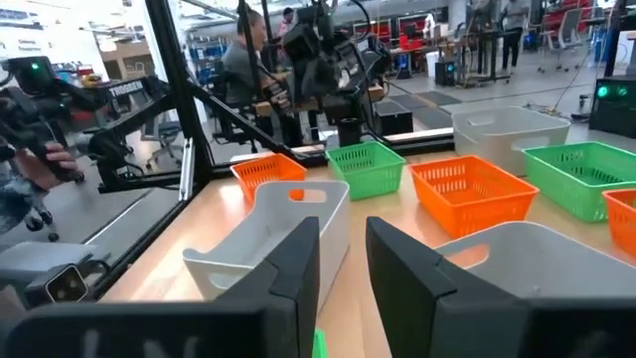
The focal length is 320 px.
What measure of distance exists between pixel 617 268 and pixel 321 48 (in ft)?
1.565

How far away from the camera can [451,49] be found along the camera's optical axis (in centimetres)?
426.0

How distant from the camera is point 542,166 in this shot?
0.459m

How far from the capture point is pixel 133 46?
2998 millimetres

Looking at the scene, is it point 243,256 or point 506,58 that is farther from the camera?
point 506,58

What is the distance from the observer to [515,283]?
302 mm

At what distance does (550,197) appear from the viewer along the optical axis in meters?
0.456

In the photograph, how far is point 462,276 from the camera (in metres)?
0.066

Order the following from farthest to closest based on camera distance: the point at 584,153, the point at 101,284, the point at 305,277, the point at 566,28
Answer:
the point at 566,28 → the point at 584,153 → the point at 101,284 → the point at 305,277

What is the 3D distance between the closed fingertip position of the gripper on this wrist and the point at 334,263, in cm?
27.1

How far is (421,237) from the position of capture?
1.406 ft

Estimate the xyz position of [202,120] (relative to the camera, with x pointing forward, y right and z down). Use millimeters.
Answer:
(753, -269, -136)

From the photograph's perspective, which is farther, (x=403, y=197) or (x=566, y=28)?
(x=566, y=28)

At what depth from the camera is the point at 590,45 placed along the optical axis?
395.4cm

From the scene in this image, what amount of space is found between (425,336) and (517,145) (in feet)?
1.824

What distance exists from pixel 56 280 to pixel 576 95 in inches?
182.45

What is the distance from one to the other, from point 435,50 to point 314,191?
14.615 feet

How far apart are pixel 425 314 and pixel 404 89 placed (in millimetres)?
4581

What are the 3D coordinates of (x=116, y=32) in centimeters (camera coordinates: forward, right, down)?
(292.2, -183.4, -134.1)

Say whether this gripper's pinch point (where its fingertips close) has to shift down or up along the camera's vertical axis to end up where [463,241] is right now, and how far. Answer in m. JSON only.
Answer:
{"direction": "down", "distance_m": 0.034}

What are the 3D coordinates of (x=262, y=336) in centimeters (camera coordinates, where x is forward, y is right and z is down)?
(3.6, -0.6, 1.8)

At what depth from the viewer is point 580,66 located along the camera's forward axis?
4.108 meters

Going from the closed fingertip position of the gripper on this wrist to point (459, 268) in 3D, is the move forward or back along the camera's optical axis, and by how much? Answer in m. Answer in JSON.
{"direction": "back", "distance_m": 0.040}

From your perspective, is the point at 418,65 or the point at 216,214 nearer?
the point at 216,214

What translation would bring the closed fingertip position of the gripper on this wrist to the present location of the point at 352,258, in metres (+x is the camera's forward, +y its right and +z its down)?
(0.300, 0.033, 0.081)

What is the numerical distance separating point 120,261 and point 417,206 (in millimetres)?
452

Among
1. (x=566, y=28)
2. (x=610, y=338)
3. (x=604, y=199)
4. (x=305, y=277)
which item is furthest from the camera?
(x=566, y=28)
